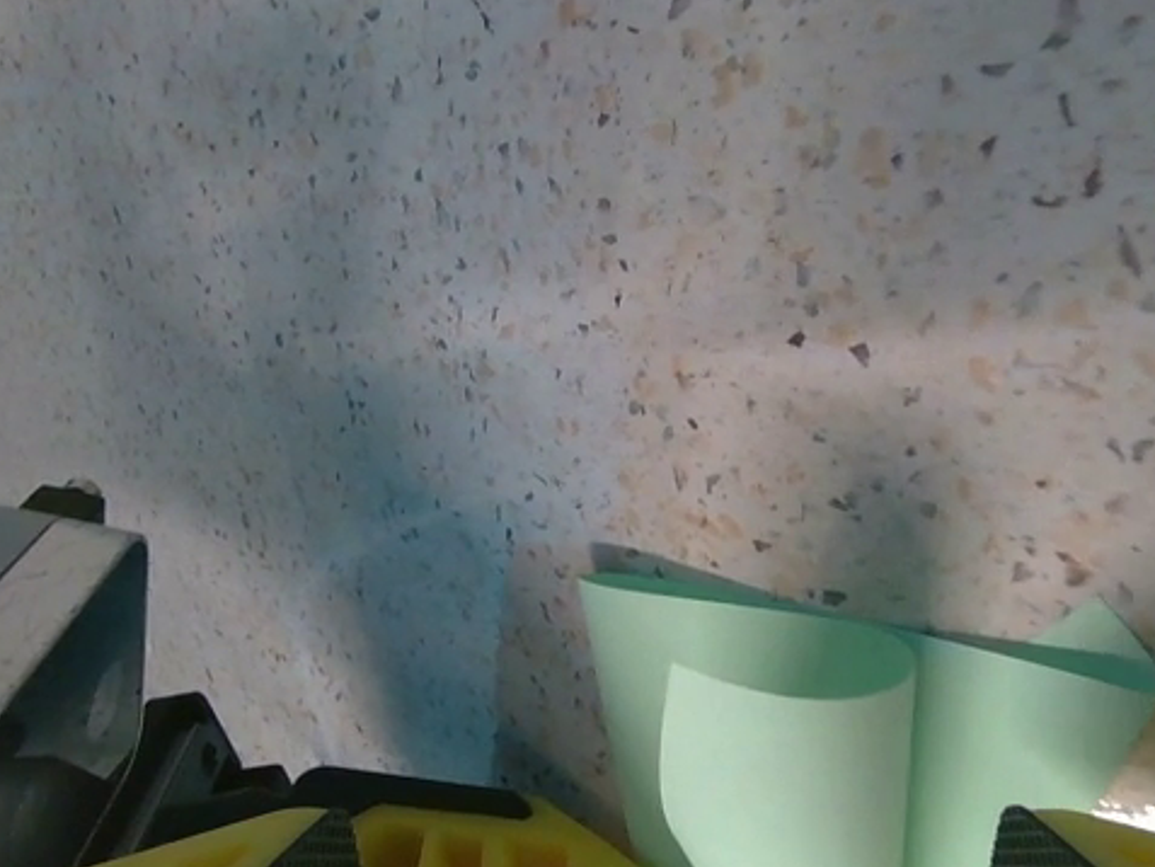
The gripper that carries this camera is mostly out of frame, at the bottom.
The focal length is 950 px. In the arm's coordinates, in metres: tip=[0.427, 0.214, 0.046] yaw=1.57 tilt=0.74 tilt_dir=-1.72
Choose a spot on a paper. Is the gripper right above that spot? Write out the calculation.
Paper: at (822, 766)
Spot straight below the gripper: (808, 752)
Gap right in the picture ≈ 0.002 m
Gap up in the picture ≈ -0.002 m
Picture right, in the arm's axes = (cos(yaw), sin(yaw)) = (cos(1.57), sin(1.57)) = (0.001, 1.000)
Picture up, in the arm's axes = (-sin(yaw), cos(yaw)) = (-1.000, 0.001)
Move = gap right × picture right + gap up × picture up = 0.002 × (0.001, 1.000) + (-0.002) × (-1.000, 0.001) = (0.002, 0.002) m
Goal = tip + move = (0.427, 0.214) + (0.002, 0.002) = (0.429, 0.216) m
Distance to move = √(0.002² + 0.002²) = 0.003 m
Lined up (within 0.02 m)? 0.003 < 0.02, so yes
